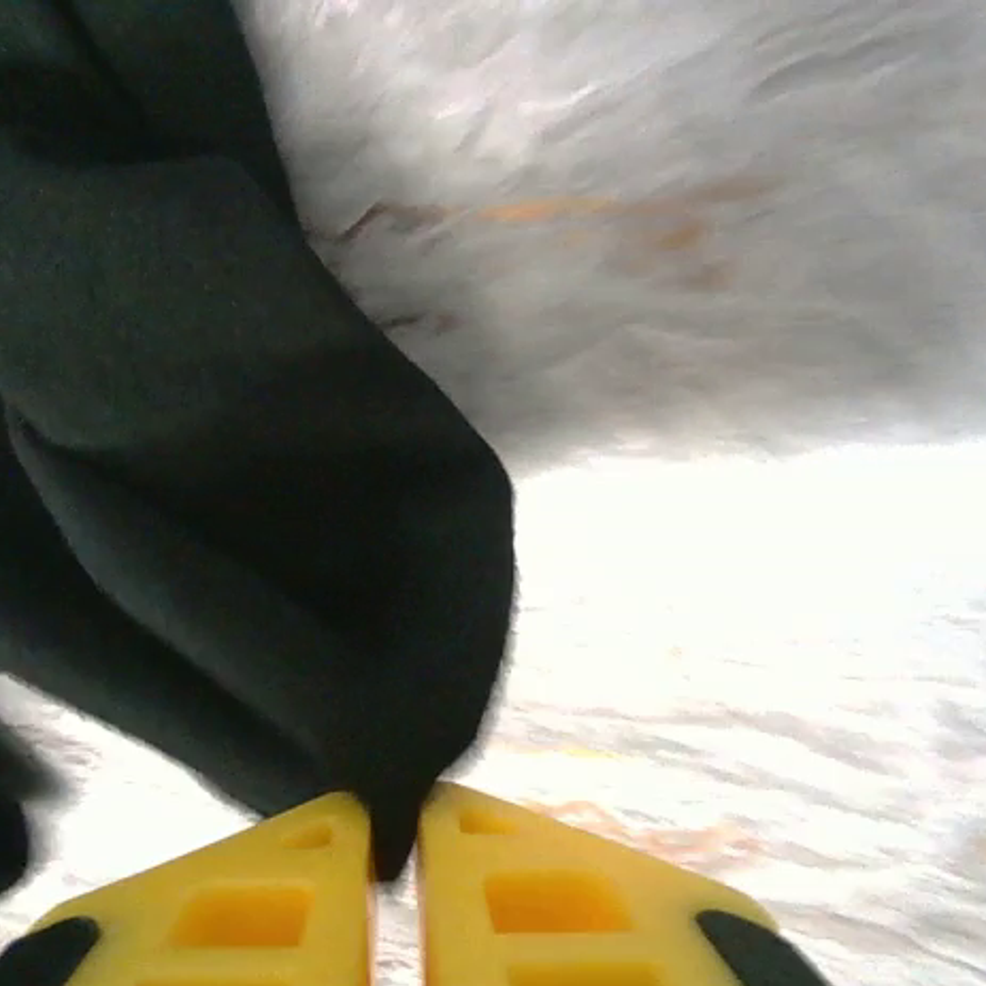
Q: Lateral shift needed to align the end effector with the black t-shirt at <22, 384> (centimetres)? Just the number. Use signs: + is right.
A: -5.6
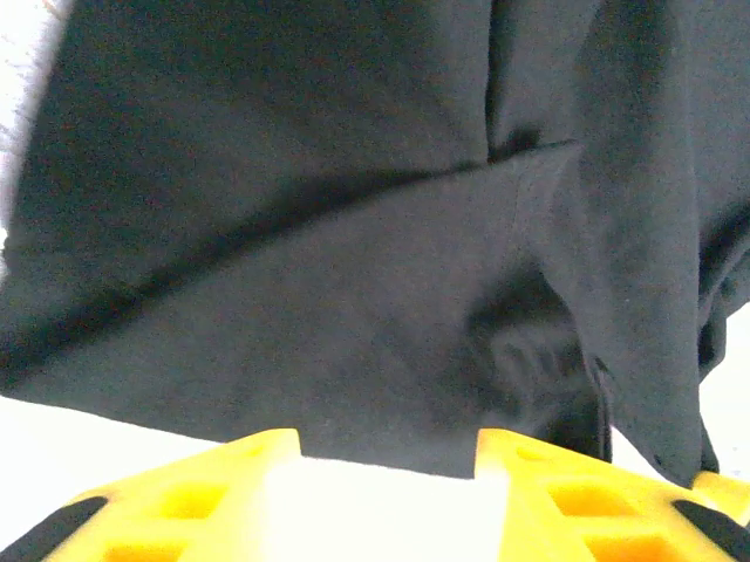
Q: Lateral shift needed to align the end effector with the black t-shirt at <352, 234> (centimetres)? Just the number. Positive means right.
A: -1.2
